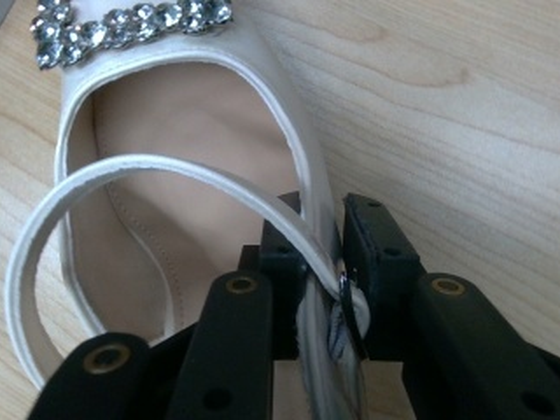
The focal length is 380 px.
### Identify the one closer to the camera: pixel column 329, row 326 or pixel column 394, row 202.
Pixel column 329, row 326

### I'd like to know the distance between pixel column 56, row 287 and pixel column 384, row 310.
12.5 cm

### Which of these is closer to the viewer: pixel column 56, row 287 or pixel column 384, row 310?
Pixel column 384, row 310

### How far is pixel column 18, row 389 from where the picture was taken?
14.5 cm

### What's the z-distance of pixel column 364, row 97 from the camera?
13.9 cm

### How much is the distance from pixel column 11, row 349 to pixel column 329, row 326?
13.3 cm

